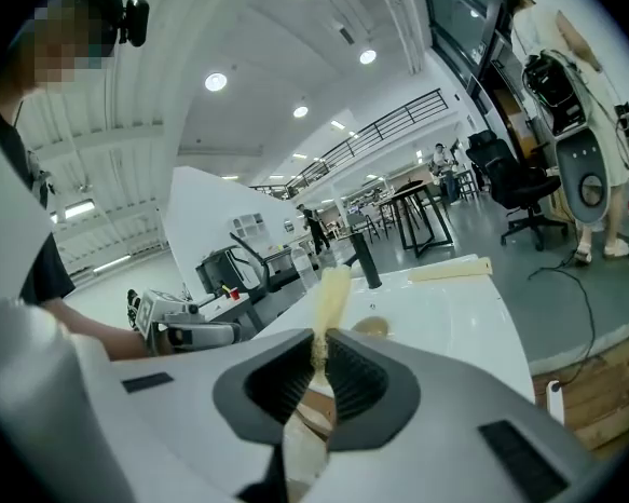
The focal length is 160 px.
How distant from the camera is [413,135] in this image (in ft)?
13.331

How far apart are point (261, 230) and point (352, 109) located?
220.43 inches

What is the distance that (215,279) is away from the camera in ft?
8.112

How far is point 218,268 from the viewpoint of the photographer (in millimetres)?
2393

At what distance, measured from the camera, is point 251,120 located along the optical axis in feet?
15.372

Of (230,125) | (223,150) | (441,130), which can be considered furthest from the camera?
(223,150)

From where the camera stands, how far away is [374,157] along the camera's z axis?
498.4 centimetres

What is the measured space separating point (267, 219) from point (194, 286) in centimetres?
288.7

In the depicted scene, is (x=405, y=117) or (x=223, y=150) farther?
(x=223, y=150)

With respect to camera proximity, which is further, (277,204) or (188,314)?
(277,204)

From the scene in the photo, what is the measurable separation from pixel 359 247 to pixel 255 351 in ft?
1.397

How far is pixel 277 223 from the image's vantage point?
5174 mm

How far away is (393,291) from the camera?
16.31 inches

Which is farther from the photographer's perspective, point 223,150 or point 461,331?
point 223,150

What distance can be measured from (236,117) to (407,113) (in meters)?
5.910

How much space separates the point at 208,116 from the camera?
3709mm

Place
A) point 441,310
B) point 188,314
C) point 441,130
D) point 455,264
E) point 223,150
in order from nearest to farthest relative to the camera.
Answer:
point 188,314
point 441,310
point 455,264
point 441,130
point 223,150

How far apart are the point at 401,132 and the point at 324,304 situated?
6.316m

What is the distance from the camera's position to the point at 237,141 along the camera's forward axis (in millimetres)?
5342

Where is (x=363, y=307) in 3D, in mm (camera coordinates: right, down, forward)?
(143, 165, 455)

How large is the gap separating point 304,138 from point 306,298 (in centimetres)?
714.6

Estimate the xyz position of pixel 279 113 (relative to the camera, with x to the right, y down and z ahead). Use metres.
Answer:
(-1.330, -5.057, 4.847)

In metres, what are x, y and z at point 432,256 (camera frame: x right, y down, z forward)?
(1.297, 0.059, 1.546)
